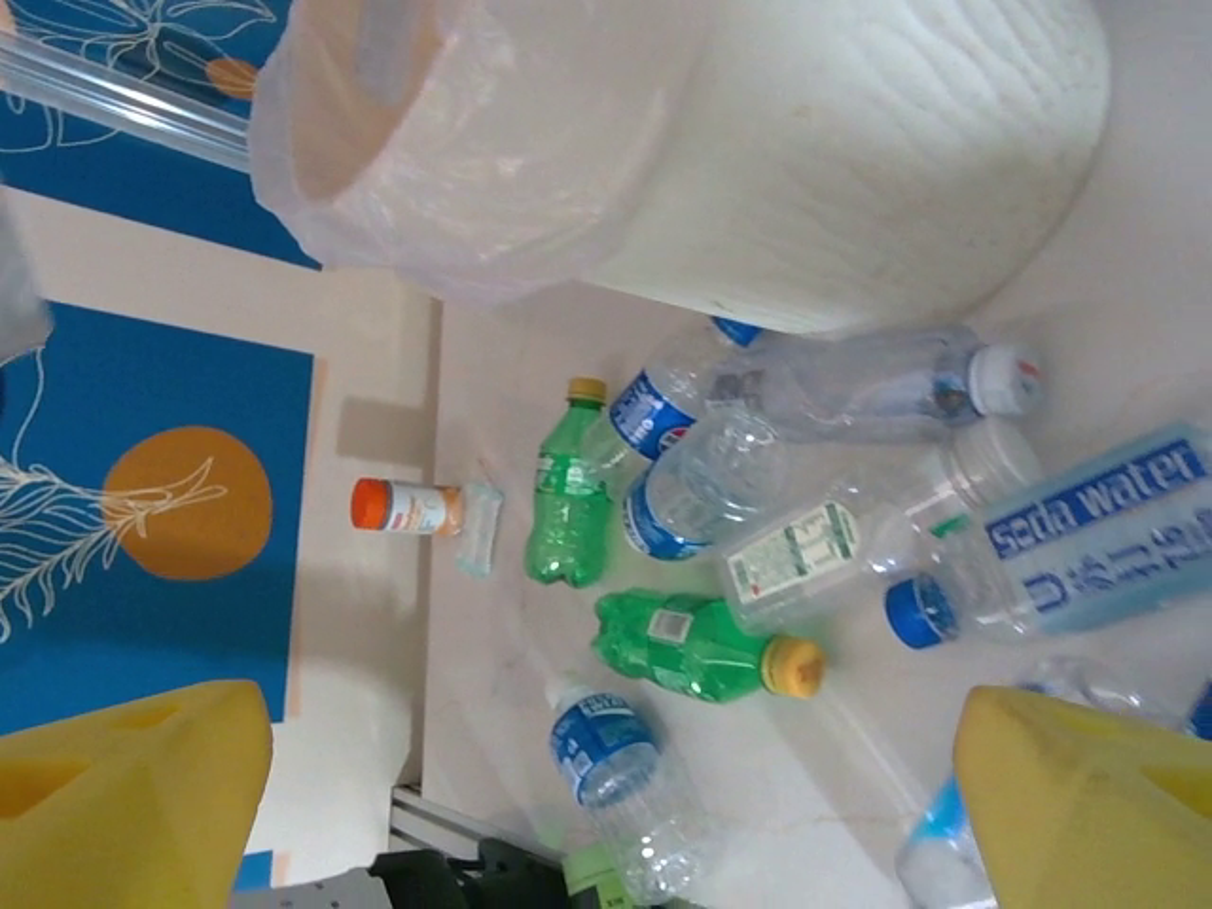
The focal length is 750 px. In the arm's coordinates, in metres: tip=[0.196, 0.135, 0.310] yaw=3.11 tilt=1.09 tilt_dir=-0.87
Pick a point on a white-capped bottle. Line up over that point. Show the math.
White-capped bottle: at (830, 553)
Where the gripper would land: right of the picture
Error right in the picture ≈ -0.137 m
Error up in the picture ≈ 0.052 m
Picture right, in the arm's axes = (cos(yaw), sin(yaw)) = (cos(3.11), sin(3.11)) = (-1.000, 0.032)
Picture up, in the arm's axes = (-sin(yaw), cos(yaw)) = (-0.032, -1.000)
Move = error right × picture right + error up × picture up = -0.137 × (-1.000, 0.032) + 0.052 × (-0.032, -1.000) = (0.135, -0.056) m
Goal = tip + move = (0.196, 0.135) + (0.135, -0.056) = (0.331, 0.079) m
Distance to move = √(0.135² + (-0.056)²) = 0.146 m
Already lined up (within 0.02 m)? 0.146 ≥ 0.02, so no
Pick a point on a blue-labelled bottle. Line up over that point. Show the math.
Blue-labelled bottle: at (1105, 540)
Where the gripper would land: right of the picture
Error right in the picture ≈ -0.021 m
Error up in the picture ≈ 0.046 m
Picture right, in the arm's axes = (cos(yaw), sin(yaw)) = (cos(3.11), sin(3.11)) = (-1.000, 0.032)
Picture up, in the arm's axes = (-sin(yaw), cos(yaw)) = (-0.032, -1.000)
Move = error right × picture right + error up × picture up = -0.021 × (-1.000, 0.032) + 0.046 × (-0.032, -1.000) = (0.020, -0.047) m
Goal = tip + move = (0.196, 0.135) + (0.020, -0.047) = (0.216, 0.088) m
Distance to move = √(0.020² + (-0.047)²) = 0.051 m
Already lined up (within 0.02 m)? 0.051 ≥ 0.02, so no
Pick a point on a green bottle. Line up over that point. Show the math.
Green bottle: at (678, 642)
Where the gripper would land: right of the picture
Error right in the picture ≈ -0.241 m
Error up in the picture ≈ 0.010 m
Picture right, in the arm's axes = (cos(yaw), sin(yaw)) = (cos(3.11), sin(3.11)) = (-1.000, 0.032)
Picture up, in the arm's axes = (-sin(yaw), cos(yaw)) = (-0.032, -1.000)
Move = error right × picture right + error up × picture up = -0.241 × (-1.000, 0.032) + 0.010 × (-0.032, -1.000) = (0.241, -0.018) m
Goal = tip + move = (0.196, 0.135) + (0.241, -0.018) = (0.437, 0.117) m
Distance to move = √(0.241² + (-0.018)²) = 0.242 m
Already lined up (within 0.02 m)? 0.242 ≥ 0.02, so no
